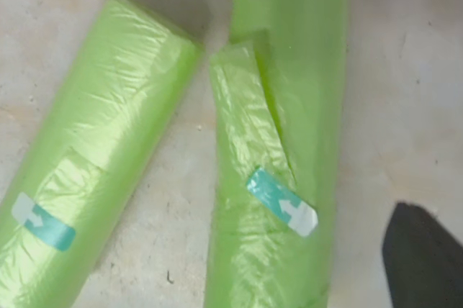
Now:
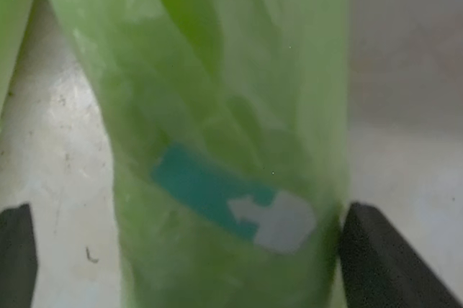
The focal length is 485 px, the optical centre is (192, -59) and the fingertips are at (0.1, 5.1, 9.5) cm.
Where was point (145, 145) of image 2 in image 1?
[249, 165]
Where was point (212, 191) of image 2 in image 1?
[273, 194]
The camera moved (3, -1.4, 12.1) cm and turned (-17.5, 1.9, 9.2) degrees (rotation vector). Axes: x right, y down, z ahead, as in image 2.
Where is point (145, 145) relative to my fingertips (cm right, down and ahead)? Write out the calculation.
In image 1: (249, 165)
Lens distortion: small, but non-square pixels can throw off triangulation
Depth ≈ 7.7 cm
Right of the camera ≈ -0.7 cm
Down from the camera ≈ 3.0 cm
From the fingertips = (right, down, depth) − fingertips = (-0.7, 3.0, 7.7) − (0.1, 5.1, 9.5) = (-0.8, -2.1, -1.8) cm
Between the fingers? no
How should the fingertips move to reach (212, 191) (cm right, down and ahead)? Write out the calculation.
In image 1: (273, 194)
Lens distortion: small, but non-square pixels can throw off triangulation
Depth ≈ 7.7 cm
Right of the camera ≈ 0.3 cm
Down from the camera ≈ 3.7 cm
From the fingertips = (right, down, depth) − fingertips = (0.3, 3.7, 7.7) − (0.1, 5.1, 9.5) = (0.2, -1.4, -1.8) cm
Between the fingers? no
